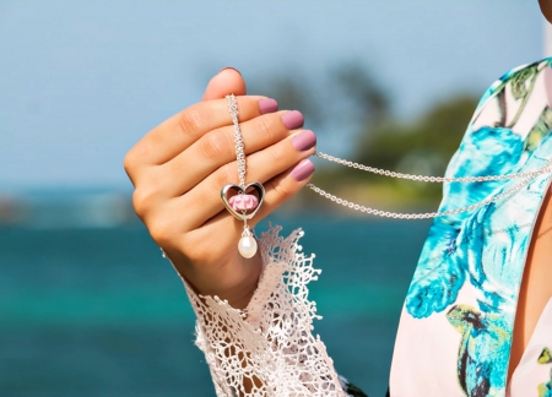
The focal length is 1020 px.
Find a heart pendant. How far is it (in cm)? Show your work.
Pixel: (243, 205)
Edges: (222, 201), (264, 197)
Size in pixels = √((264 − 222)² + (201 − 197)²) = 42 px
Real size ≈ 2.2 cm
Depth = focal length × real size / size in pixels = 1020 × 2.2 / 42 = 53.4 cm
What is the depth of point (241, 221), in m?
0.54
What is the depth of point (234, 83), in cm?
54.8
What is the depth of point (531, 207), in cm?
60.7
